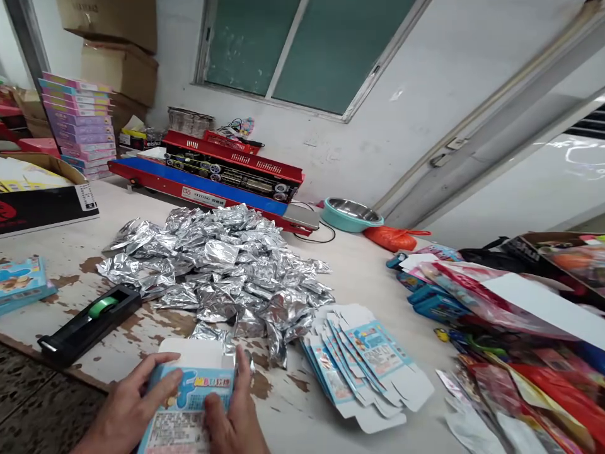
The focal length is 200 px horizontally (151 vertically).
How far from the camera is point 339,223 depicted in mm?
1139

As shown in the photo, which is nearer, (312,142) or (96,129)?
(96,129)

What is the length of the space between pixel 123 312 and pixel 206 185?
2.341ft

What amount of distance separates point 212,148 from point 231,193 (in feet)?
0.86

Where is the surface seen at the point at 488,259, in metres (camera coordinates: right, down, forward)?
(0.787, 0.190, 1.182)

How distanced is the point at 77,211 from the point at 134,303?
0.50 metres

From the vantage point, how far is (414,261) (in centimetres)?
93.5

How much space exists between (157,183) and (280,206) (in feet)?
1.72

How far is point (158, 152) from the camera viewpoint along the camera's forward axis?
97.4 centimetres

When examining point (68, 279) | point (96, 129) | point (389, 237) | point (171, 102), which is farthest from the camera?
point (171, 102)

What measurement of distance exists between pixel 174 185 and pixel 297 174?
49.4 centimetres

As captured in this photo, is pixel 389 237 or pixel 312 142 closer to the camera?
pixel 389 237

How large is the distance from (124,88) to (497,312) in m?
2.77

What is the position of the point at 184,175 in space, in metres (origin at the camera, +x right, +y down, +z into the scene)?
(-0.556, -0.332, 0.811)

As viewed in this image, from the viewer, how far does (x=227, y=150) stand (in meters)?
0.77

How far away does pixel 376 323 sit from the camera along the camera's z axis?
55.2 cm

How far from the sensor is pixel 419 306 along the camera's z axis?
0.78 metres

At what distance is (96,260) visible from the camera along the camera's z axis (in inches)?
14.97

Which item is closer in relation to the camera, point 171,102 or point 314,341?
point 314,341

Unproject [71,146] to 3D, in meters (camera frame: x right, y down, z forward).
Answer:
(-0.873, -0.420, 0.519)

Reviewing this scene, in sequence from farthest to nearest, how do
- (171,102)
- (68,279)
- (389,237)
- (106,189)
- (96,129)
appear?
1. (171,102)
2. (389,237)
3. (106,189)
4. (96,129)
5. (68,279)

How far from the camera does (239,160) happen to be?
78.1 cm

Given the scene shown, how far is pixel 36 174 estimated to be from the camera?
14.63 inches
